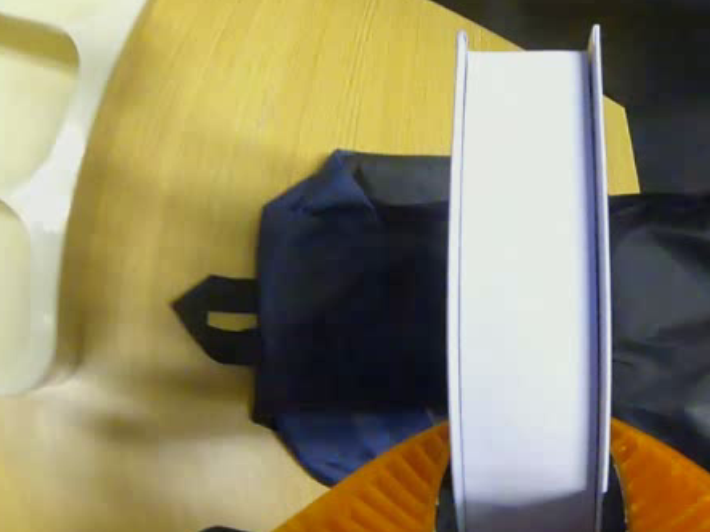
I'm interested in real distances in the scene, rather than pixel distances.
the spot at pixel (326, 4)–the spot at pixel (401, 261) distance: 279 millimetres
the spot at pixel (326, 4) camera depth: 403 millimetres
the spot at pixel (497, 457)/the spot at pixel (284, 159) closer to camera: the spot at pixel (497, 457)
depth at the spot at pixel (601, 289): 104 millimetres
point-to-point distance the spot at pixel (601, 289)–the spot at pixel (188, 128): 304 millimetres
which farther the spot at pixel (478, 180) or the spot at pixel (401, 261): the spot at pixel (401, 261)
